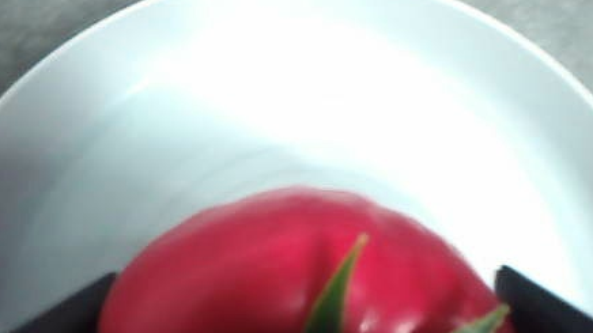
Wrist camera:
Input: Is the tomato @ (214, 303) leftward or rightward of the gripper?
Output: left
